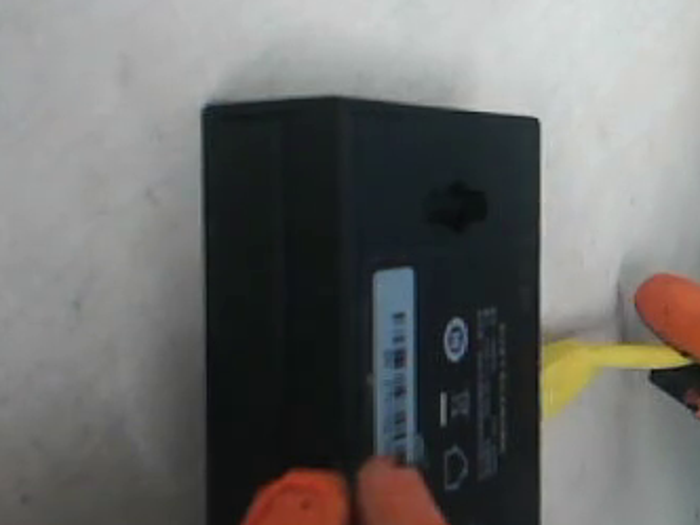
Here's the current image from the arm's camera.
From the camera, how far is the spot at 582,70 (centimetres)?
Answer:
23.4 cm.
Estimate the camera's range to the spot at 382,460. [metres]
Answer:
0.117 m.
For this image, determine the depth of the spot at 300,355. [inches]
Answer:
5.0 in.
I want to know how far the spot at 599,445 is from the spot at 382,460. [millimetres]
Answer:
142 mm.
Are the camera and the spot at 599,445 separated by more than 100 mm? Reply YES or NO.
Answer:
YES.
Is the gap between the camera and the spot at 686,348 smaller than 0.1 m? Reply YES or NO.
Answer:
NO.
